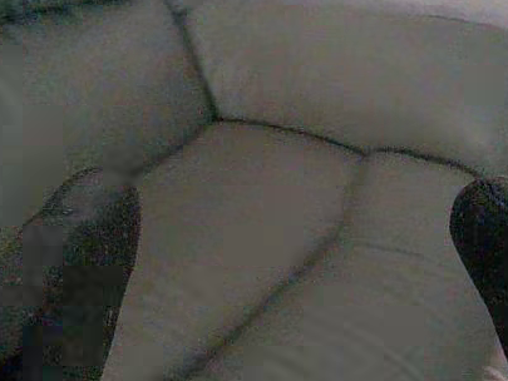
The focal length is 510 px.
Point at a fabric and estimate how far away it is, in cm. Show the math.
Location: (368, 80)
Endpoints: (349, 144), (374, 12)
Apparent span = √((374 - 349)² + (144 - 12)²) = 134 px
True span ≈ 21.9 cm
Distance from the camera = focal length × true span / apparent span = 510 × 21.9 / 134 = 83.4 cm
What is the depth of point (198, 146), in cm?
84.7
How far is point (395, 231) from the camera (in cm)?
63.9
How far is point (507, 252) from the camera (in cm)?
8.4
